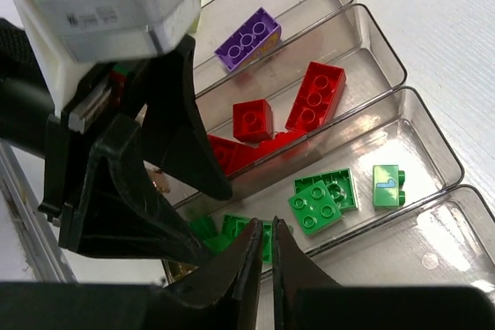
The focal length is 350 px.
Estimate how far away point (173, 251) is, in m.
0.215
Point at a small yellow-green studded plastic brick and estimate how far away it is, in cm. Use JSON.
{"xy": [313, 206], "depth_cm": 26.1}
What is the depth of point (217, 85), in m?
0.288
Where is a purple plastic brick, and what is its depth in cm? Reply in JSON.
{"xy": [259, 33], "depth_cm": 32.6}
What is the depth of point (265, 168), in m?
0.277
